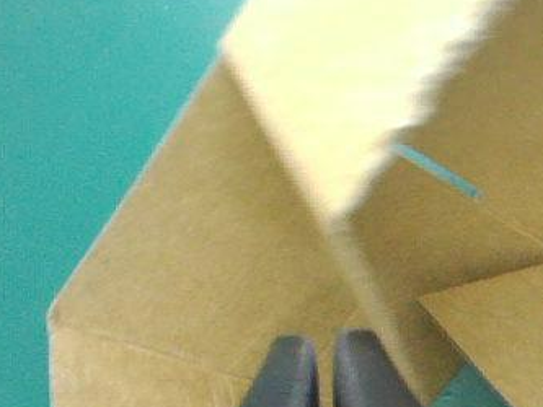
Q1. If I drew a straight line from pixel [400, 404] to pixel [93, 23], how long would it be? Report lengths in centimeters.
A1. 41.1cm

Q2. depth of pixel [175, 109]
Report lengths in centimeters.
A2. 43.5cm

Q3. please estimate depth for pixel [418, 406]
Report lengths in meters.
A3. 0.094m

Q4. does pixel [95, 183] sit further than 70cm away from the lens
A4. No

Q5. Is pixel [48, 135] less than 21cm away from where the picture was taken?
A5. No

